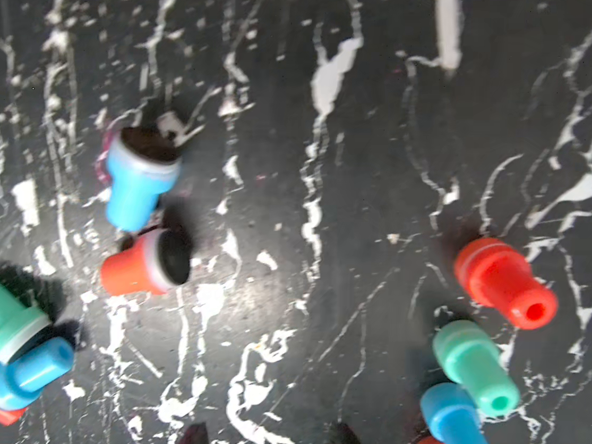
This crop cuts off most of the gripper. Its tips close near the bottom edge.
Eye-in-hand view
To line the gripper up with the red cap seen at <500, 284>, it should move 4 inches right and 0 inches up.
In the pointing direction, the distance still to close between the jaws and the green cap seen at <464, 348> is 3 inches.
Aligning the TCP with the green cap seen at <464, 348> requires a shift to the right.
